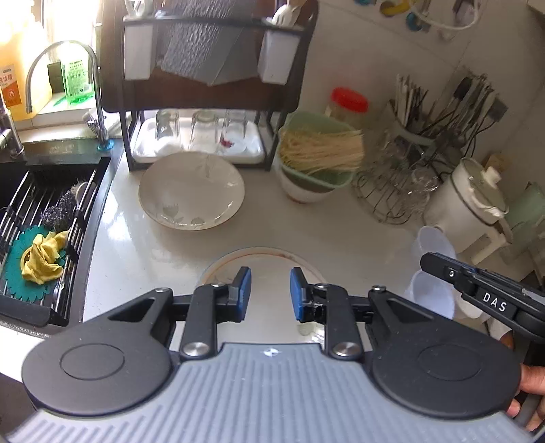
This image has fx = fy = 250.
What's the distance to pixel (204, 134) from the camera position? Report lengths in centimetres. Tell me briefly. Measured from the camera, pixel (204, 134) is 50.8 cm away.
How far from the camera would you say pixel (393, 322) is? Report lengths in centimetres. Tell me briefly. The camera is separated from pixel (393, 322) by 7.1 cm.
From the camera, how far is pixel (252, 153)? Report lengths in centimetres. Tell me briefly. The distance from the camera to pixel (252, 153) is 52.8 cm.
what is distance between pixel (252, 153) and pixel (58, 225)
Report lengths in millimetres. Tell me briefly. The distance separating pixel (252, 153) and pixel (58, 225) is roughly 444 mm.
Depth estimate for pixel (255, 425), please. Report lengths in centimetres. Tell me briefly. Relative to the camera, pixel (255, 425) sits at a depth of 3.7 cm.
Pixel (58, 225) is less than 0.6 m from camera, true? yep
